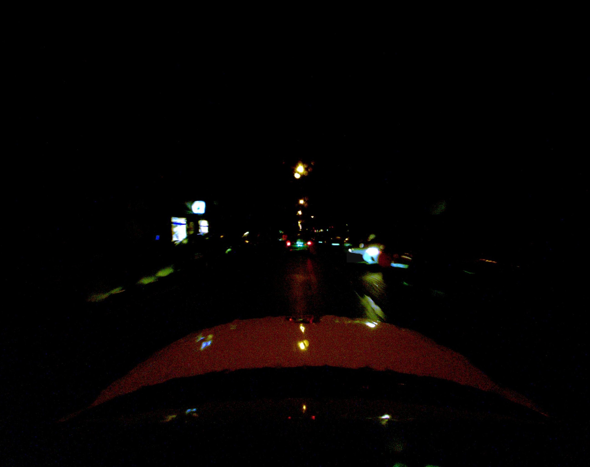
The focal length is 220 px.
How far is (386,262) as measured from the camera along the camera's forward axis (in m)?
7.18

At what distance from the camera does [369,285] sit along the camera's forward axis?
6.57 meters

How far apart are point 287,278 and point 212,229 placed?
1456cm

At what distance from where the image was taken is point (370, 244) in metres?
9.56

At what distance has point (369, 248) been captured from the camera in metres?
9.32

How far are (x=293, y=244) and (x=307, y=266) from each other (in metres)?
6.42

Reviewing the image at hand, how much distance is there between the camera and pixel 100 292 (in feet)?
15.7

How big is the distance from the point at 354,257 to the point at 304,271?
235 centimetres

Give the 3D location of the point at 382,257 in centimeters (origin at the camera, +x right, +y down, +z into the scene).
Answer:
(277, 83, 732)

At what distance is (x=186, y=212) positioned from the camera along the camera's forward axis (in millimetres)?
15779

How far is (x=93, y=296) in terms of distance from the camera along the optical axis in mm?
4633

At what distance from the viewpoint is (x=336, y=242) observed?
15351 millimetres

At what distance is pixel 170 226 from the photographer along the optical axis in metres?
13.5

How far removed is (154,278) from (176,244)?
64.9 inches

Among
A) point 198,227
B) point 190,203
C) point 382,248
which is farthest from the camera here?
point 198,227

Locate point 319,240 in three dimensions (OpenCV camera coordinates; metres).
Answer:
(2.15, 0.88, 23.11)

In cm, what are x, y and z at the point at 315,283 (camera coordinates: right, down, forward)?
(52, 157, 689)

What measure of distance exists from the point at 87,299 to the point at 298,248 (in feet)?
42.9

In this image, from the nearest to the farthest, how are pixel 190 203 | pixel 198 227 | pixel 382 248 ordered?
pixel 382 248 → pixel 190 203 → pixel 198 227

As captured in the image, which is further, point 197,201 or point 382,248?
point 197,201

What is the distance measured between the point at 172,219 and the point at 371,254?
481 inches

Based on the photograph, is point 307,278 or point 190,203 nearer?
point 307,278
